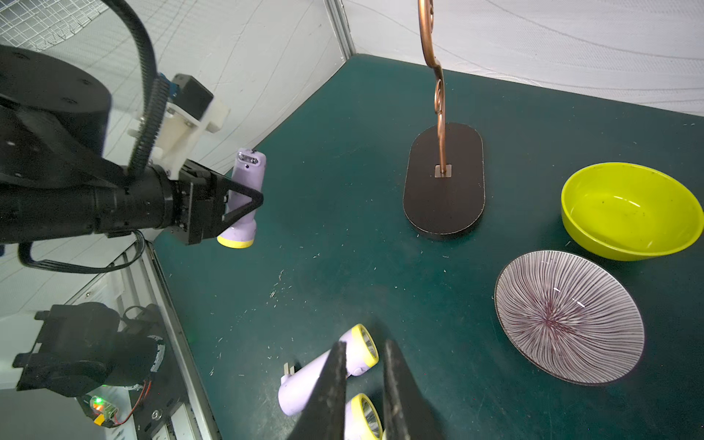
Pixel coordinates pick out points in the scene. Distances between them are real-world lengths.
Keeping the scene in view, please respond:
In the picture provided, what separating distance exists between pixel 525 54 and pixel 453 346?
498mm

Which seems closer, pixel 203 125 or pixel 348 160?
pixel 203 125

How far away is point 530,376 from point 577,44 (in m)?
0.476

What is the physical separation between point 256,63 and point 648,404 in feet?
2.645

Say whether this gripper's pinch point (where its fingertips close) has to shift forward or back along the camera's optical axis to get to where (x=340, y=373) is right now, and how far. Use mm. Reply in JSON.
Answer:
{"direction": "back", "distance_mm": 19}

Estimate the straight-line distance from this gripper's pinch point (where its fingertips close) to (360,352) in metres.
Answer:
0.211

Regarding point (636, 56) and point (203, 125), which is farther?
point (636, 56)

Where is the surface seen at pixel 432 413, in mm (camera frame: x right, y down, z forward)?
(78, 201, 267)

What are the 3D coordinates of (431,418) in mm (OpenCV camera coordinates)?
(18, 48, 62)

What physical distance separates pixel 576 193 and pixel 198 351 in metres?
0.578

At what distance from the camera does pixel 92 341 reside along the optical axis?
30.2cm

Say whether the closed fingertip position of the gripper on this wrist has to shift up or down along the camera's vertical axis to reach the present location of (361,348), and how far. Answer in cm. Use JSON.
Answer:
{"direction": "down", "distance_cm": 9.3}

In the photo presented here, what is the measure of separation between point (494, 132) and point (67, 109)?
0.523 m

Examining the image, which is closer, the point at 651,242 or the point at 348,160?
the point at 651,242

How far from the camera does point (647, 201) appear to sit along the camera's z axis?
30.0 centimetres

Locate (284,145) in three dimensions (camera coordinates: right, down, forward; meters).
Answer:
(-0.189, -0.160, 0.618)

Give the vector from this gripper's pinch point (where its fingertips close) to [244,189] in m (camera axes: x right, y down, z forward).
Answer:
(-0.124, -0.075, 0.166)

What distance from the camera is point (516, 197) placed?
371 mm

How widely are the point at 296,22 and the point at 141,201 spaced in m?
0.603

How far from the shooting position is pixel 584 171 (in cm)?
30.6

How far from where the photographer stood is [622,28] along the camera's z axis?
1.181 ft

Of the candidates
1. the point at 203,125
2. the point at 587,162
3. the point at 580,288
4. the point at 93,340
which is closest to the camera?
the point at 203,125

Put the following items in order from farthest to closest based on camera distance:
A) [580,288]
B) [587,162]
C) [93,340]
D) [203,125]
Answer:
1. [587,162]
2. [93,340]
3. [580,288]
4. [203,125]

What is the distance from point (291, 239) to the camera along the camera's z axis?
1.478ft

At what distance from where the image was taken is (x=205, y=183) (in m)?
0.232

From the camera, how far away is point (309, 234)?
0.444m

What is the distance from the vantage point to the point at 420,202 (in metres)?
0.392
